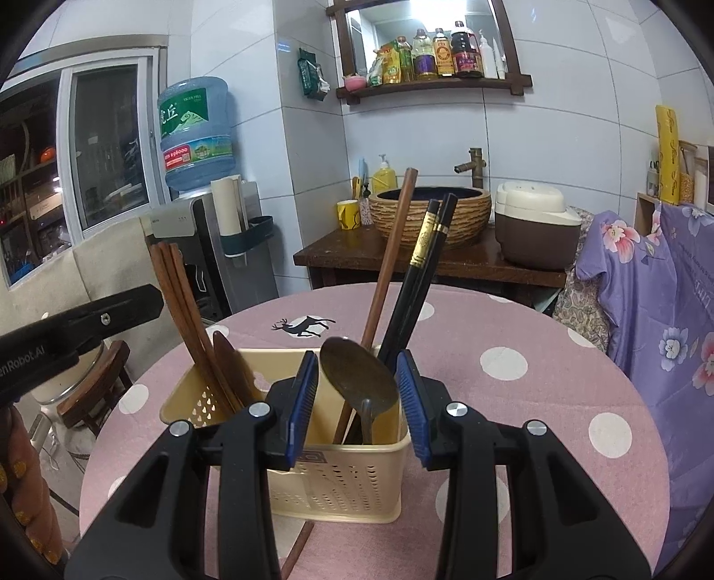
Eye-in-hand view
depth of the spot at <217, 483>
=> Looks like 8 in.
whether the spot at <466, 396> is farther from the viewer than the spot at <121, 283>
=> No.
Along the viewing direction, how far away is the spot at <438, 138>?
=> 36 in.
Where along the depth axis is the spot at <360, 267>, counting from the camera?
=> Maybe 30 in.
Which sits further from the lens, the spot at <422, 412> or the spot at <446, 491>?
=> The spot at <446, 491>, by depth.
